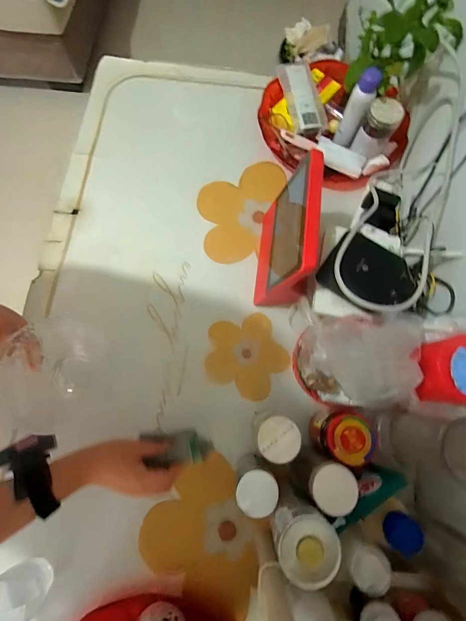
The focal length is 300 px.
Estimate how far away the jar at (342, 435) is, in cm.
48.3
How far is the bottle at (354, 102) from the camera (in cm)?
60.6
